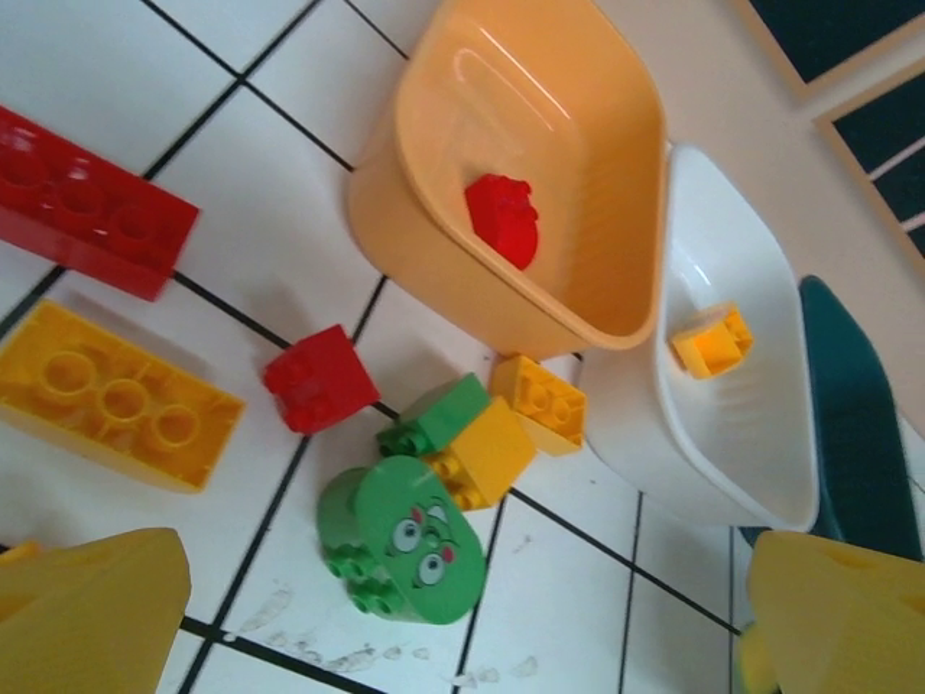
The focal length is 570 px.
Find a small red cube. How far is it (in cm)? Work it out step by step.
Location: (317, 379)
Endpoints: (297, 343), (339, 422)
Span in pixels = sqrt((339 - 297)^2 + (422 - 343)^2) = 89 px
Real span: about 3.1 cm
Distance from the camera = focal length * real span / span in pixels = 570 * 3.1 / 89 = 19.9 cm
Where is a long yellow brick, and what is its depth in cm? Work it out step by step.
Location: (116, 398)
Endpoints: (83, 453), (139, 347)
Span in pixels = sqrt((139 - 83)^2 + (453 - 347)^2) = 120 px
Real span: about 3.4 cm
Distance from the camera = focal length * real span / span in pixels = 570 * 3.4 / 120 = 16.1 cm
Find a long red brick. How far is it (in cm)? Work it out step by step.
Location: (87, 201)
Endpoints: (53, 260), (101, 158)
Span in pixels = sqrt((101 - 53)^2 + (260 - 158)^2) = 113 px
Real span: about 3.6 cm
Distance from the camera = focal length * real span / span in pixels = 570 * 3.6 / 113 = 18.2 cm
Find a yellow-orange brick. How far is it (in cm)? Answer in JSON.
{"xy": [713, 339], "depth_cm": 38.0}
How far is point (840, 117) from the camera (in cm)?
47.8
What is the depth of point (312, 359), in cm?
19.8
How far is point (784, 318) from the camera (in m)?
0.42
